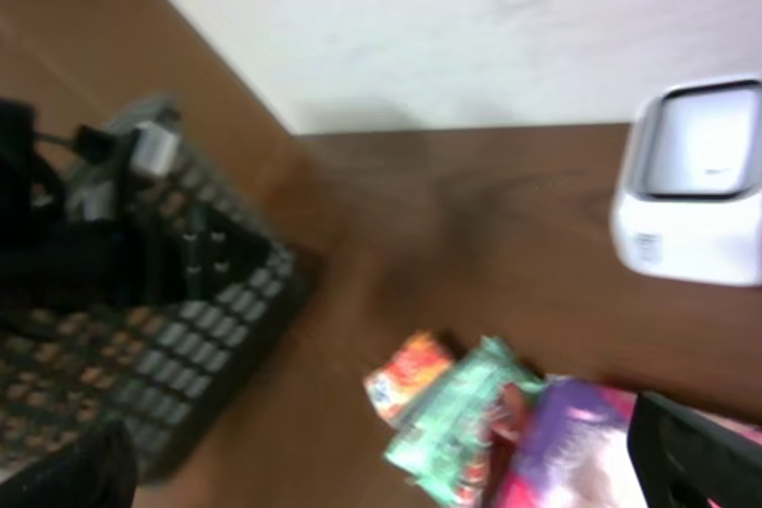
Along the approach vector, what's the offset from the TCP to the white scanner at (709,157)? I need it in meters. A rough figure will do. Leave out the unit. 0.25
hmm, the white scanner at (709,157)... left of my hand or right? right
